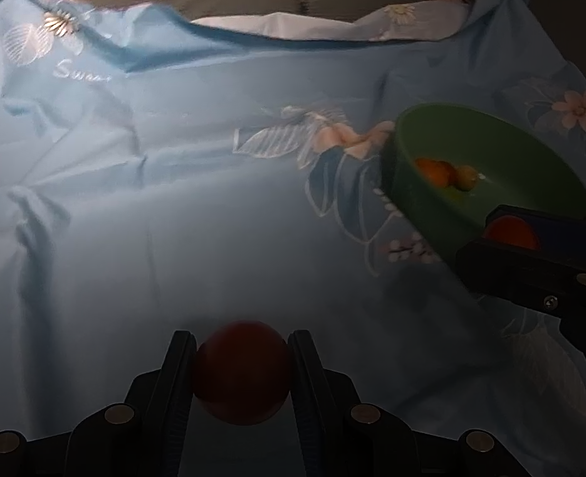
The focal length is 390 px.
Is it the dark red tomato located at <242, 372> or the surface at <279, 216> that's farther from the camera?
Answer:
I think the surface at <279, 216>.
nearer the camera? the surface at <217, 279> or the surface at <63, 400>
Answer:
The surface at <63, 400> is in front.
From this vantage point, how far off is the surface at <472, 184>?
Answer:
14.6 in or so.
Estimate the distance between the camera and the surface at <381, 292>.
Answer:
The surface at <381, 292> sits about 10.5 in away.
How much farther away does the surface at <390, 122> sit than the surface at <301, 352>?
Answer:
Estimated 11.2 in.
